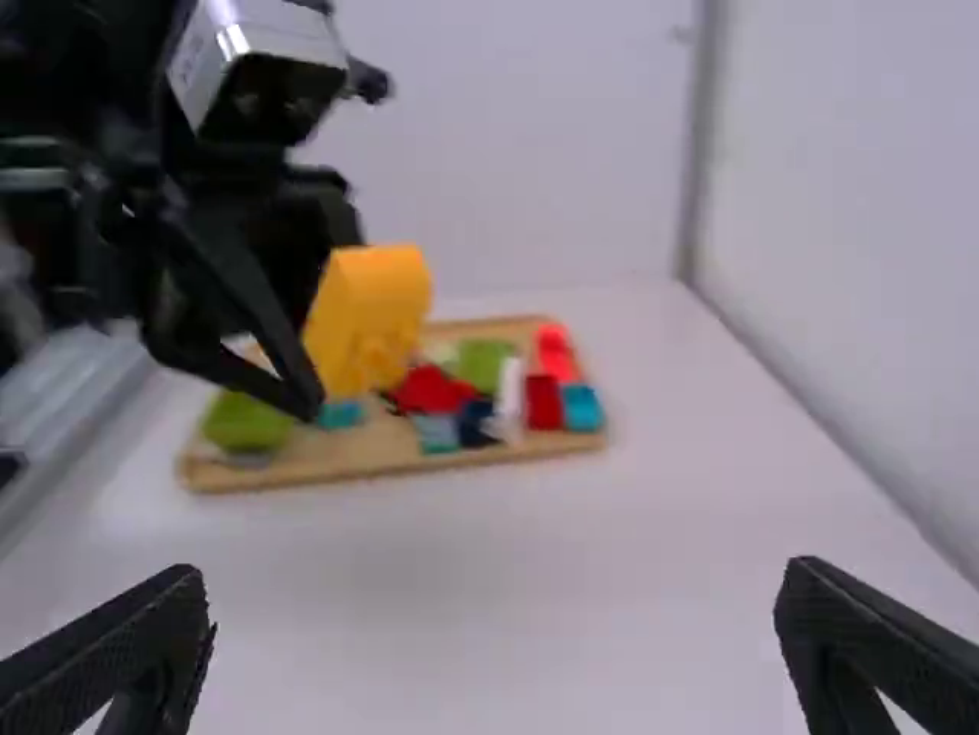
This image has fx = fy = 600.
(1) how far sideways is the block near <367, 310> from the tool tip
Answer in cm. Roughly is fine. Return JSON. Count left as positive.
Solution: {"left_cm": 4}
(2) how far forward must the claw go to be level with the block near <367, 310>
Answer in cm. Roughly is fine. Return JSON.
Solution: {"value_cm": 10}
